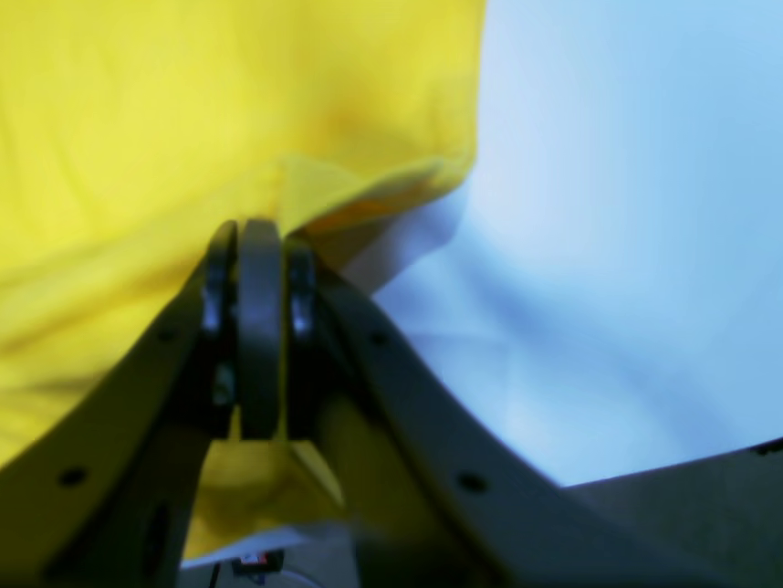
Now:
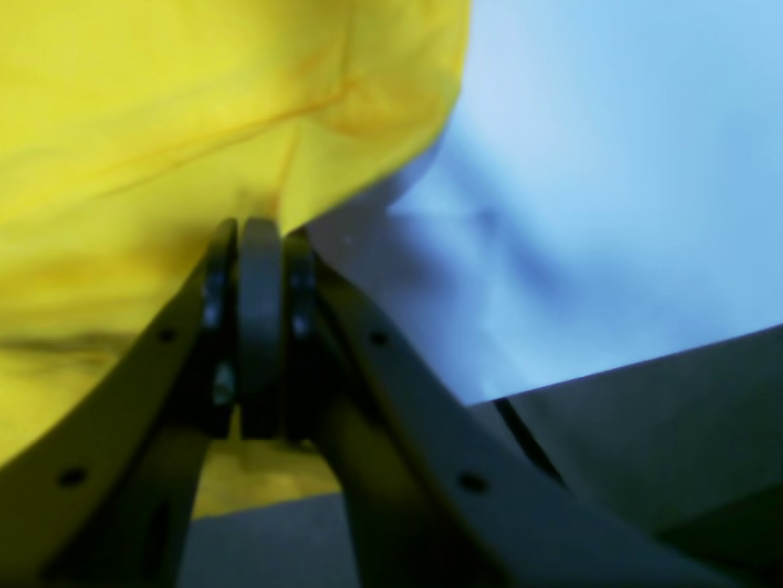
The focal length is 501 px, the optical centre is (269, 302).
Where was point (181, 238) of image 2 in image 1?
hidden
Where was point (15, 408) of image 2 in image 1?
hidden
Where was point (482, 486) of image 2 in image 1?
on the gripper
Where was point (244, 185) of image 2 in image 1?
hidden
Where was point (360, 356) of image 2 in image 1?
on the gripper
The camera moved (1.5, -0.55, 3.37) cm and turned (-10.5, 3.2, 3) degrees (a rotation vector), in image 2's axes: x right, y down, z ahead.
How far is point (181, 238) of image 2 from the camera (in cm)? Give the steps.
In image 1: hidden, so can't triangulate
Estimated depth: about 14.0 cm
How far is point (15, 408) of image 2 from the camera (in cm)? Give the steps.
In image 1: hidden, so can't triangulate
Estimated depth: about 15.6 cm
